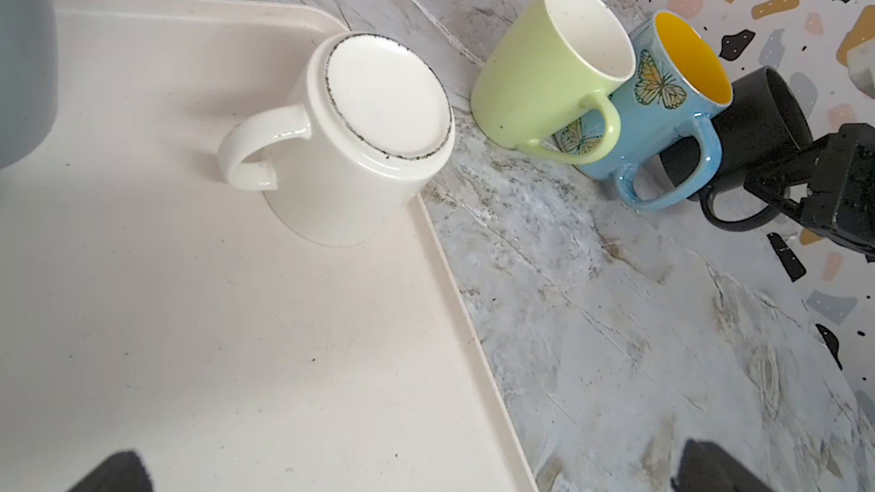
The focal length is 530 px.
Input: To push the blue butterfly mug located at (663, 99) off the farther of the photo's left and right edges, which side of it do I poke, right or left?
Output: right
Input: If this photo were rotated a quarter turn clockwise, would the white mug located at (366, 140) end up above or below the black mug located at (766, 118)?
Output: above
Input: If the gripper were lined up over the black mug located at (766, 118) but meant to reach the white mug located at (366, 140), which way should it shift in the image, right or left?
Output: left
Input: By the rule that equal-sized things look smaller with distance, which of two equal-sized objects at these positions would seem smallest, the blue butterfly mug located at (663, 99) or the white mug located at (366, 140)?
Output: the blue butterfly mug
